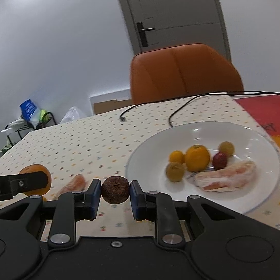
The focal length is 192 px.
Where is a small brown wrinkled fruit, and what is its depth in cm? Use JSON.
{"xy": [115, 193], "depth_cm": 12.3}
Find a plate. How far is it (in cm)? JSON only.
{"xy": [152, 148], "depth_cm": 29.6}
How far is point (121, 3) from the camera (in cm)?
139.2
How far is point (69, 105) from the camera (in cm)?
195.2
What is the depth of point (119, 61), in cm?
167.0
